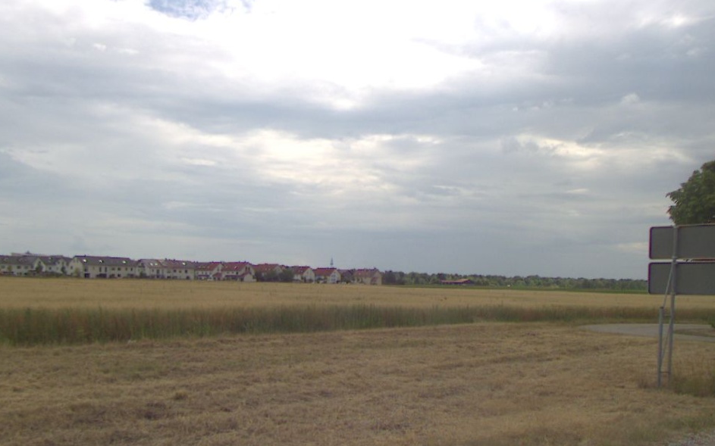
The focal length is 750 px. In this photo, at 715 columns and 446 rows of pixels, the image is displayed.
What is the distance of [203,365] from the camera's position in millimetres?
14503

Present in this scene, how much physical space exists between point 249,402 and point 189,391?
1.25 m

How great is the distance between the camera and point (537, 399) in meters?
11.2

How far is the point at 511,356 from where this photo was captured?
18.3 meters

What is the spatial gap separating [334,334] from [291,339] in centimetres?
266

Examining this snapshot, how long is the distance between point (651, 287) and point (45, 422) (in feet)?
36.1

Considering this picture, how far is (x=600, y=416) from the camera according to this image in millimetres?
9715

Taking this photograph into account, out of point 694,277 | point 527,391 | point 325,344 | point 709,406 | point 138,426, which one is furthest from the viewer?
point 325,344

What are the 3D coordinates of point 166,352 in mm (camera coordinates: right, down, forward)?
(-4121, 2695, 15882)

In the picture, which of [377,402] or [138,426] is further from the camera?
[377,402]

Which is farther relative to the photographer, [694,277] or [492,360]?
[492,360]

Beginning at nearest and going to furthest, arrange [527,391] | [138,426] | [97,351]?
[138,426], [527,391], [97,351]

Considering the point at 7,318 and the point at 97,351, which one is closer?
the point at 97,351

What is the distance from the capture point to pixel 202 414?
352 inches

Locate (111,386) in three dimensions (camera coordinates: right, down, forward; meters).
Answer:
(-3.71, 2.37, 11.02)

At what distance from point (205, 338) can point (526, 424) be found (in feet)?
41.9

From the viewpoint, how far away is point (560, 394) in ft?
40.8

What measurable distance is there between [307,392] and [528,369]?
6.36m

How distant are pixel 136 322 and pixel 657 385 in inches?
545

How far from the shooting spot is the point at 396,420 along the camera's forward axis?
29.2 feet

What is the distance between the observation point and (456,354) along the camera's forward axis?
59.2ft

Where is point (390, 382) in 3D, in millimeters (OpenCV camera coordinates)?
(563, 2668, 12898)

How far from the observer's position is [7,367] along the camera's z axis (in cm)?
1258
